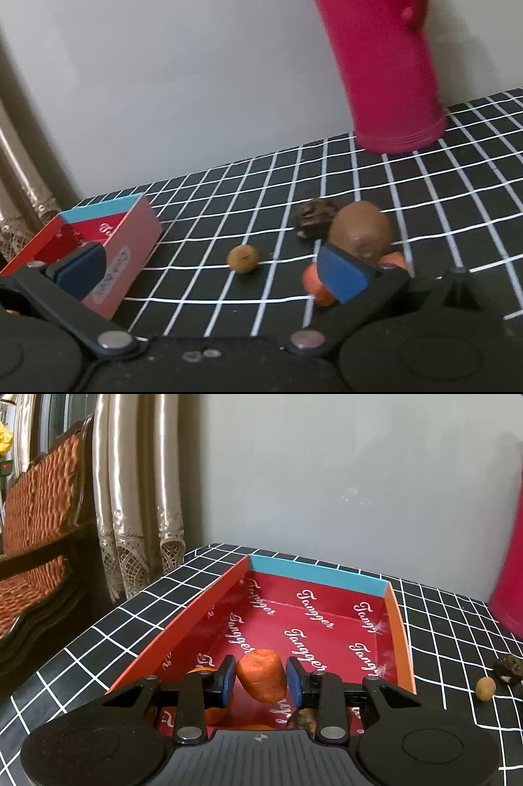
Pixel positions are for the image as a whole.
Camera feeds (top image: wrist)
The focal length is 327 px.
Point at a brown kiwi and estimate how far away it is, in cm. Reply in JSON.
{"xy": [362, 233], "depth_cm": 20.9}
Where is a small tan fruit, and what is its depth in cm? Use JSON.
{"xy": [242, 257], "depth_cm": 27.7}
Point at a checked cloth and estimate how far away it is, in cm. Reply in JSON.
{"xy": [482, 222], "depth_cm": 19.7}
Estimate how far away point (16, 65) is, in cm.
65.0
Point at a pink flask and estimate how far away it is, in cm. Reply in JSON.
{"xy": [365, 16], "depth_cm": 29.8}
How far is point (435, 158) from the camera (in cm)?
30.4
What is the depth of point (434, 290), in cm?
6.7
